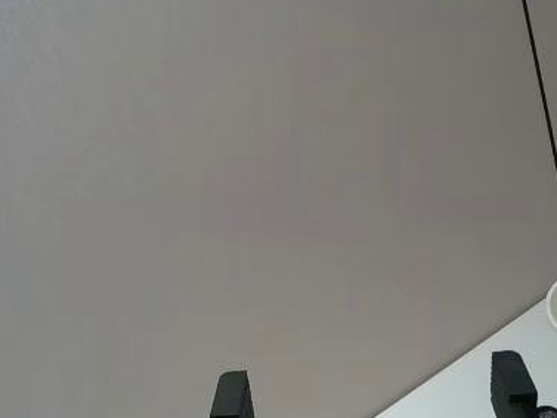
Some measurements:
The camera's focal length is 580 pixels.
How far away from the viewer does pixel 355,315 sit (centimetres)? 40.0 cm
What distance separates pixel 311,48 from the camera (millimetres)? 357 mm
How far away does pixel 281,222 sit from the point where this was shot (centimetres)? 36.7 cm
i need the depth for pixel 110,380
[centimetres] 33.8 cm
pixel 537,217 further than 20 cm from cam yes
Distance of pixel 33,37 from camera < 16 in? yes
